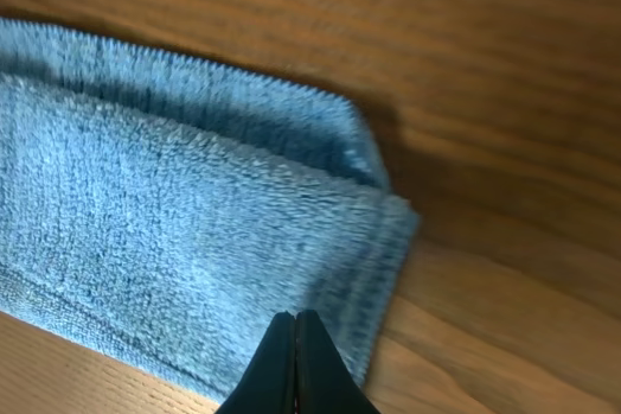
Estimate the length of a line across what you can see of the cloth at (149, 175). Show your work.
True size ≈ 12.2 cm
Edges: (104, 352), (181, 55)
Apparent size = √((181 - 104)² + (352 - 55)²) = 307 px
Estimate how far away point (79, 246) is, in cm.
15.1
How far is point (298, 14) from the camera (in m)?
0.12
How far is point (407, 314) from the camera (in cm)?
12.8
